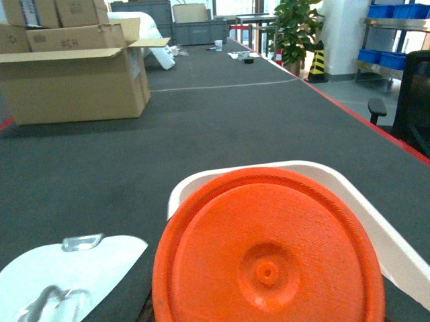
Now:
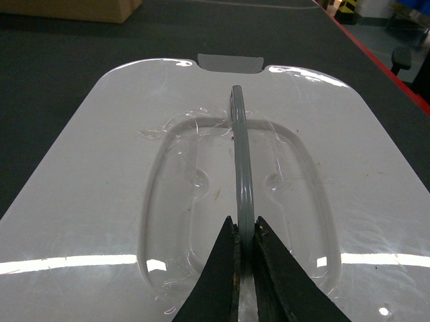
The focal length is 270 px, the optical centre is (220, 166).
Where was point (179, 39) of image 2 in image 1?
[190, 123]
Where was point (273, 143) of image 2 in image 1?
hidden
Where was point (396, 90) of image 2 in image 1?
[382, 139]
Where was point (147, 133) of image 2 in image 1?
hidden
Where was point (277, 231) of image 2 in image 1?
hidden
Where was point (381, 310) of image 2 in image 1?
out of view
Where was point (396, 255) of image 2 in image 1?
out of view
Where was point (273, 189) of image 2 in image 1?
hidden
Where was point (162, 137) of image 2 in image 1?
hidden
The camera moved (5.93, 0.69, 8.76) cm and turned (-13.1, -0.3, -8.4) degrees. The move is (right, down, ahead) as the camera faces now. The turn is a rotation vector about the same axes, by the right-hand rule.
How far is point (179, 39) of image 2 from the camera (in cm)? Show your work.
Match in image 1: (190, 123)
Lens distortion: small
Corrected for the turn = (190, 123) rotated by (13.1, 0.3, 8.4) degrees = (201, 52)
Parallax in x = 201 - 179 = 22 px
Pixels from centre = 201 - 220 = -19 px
Depth = (focal length * move right - pixels from centre * move ahead) / parallax = (270 * 5.93 - (-19) * 8.76) / 22 = (1601.1 - (-166.44)) / 22 = 1767.54 / 22 = 80.3 cm
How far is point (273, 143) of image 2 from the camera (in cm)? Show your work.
Match in image 1: hidden, so can't triangulate
Depth: about 17.6 cm
